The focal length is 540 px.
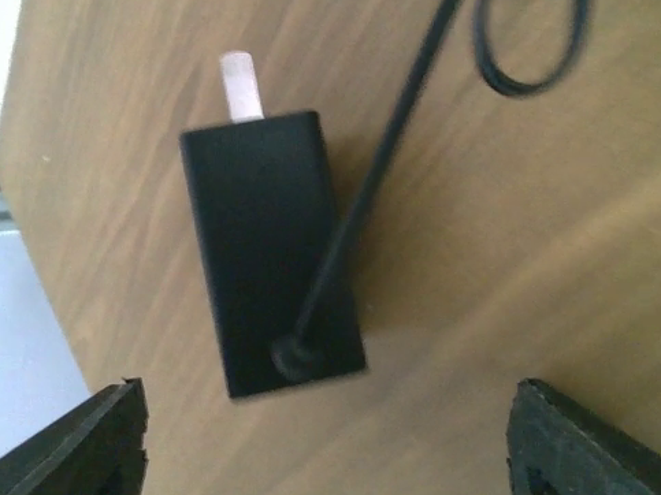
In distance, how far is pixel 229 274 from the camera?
0.312ft

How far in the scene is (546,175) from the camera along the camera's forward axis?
0.296 ft

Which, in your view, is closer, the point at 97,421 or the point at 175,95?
the point at 97,421

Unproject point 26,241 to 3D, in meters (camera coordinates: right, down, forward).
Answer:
(-0.152, -0.003, 0.265)

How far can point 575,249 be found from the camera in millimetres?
89

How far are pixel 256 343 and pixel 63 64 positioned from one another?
0.173m

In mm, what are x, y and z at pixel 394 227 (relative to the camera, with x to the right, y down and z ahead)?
(13, -4, 113)

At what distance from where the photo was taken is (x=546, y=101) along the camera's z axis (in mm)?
88

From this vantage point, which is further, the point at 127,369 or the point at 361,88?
the point at 127,369

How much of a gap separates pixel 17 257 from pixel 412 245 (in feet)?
0.959

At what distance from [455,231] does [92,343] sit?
0.592 ft

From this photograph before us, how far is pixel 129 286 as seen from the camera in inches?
7.73

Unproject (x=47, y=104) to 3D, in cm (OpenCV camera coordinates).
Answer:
(-12.2, -6.2, 22.6)

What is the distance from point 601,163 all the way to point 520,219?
16mm

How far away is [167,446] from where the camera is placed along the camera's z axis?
19.4cm

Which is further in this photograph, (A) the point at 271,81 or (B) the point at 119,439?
(A) the point at 271,81

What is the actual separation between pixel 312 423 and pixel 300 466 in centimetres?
1.5

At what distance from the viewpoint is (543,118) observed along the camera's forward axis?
89 millimetres

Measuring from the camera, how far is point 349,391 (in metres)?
0.129

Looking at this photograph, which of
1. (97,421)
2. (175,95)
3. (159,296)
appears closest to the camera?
(97,421)

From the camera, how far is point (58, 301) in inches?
9.72

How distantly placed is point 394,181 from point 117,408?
0.066m

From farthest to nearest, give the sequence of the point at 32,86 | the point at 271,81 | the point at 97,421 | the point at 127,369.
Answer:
the point at 32,86 → the point at 127,369 → the point at 271,81 → the point at 97,421
